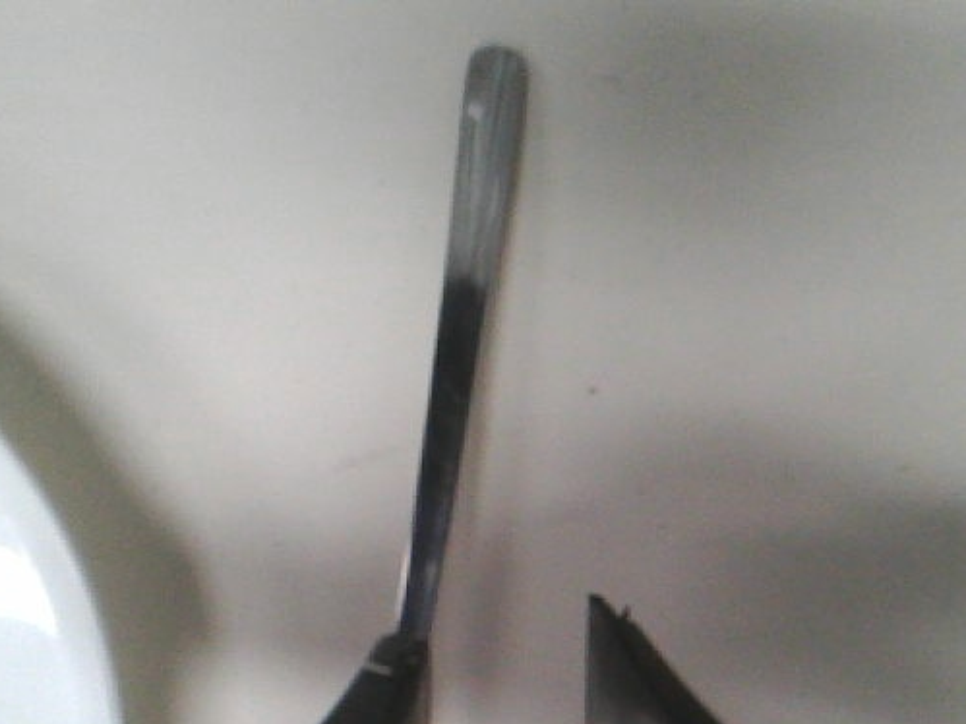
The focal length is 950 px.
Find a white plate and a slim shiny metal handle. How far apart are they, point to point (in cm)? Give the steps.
White plate: at (0, 715), depth: about 16.1 cm
Slim shiny metal handle: at (494, 95), depth: about 15.7 cm
Difference across the image: about 13.2 cm
Depth difference = 16.1 - 15.7 = 0.4 cm
Distance = sqrt(difference across the image^2 + depth difference^2) = sqrt(13.2^2 + 0.4^2) = 13.2 cm
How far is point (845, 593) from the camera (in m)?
0.168
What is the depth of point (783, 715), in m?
0.170
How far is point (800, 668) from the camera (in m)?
0.169
